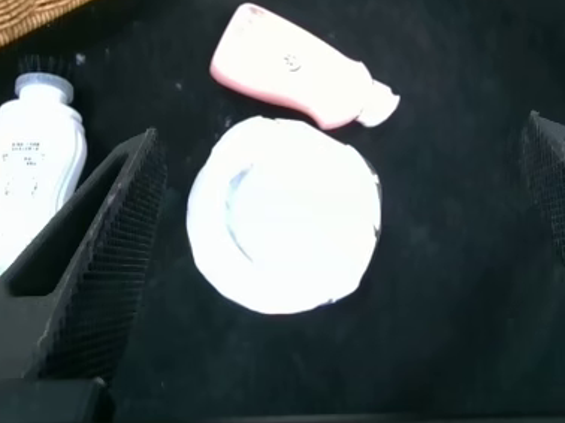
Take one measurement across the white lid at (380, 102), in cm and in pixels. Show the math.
True span: about 2.7 cm
Opposite edges: (371, 125), (388, 87)
Apparent span = sqrt((388 - 371)^2 + (125 - 87)^2) = 42 px
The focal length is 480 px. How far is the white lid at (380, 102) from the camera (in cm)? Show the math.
Depth = focal length * true span / apparent span = 480 * 2.7 / 42 = 30.9 cm
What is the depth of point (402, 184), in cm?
30.9
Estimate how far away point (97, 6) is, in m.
0.290
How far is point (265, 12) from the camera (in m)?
0.293
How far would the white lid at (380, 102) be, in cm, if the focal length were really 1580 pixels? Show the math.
Depth = focal length * true span / apparent span = 1580 * 2.7 / 42 = 101.6 cm
